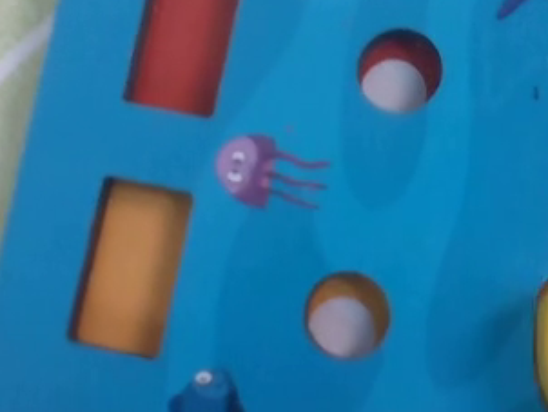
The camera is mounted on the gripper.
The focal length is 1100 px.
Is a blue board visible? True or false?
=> True.
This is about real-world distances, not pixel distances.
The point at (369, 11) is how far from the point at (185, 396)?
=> They're about 0.063 m apart.
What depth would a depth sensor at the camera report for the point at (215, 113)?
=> Estimated at 0.165 m.
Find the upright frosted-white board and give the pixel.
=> This photo doesn't show any upright frosted-white board.
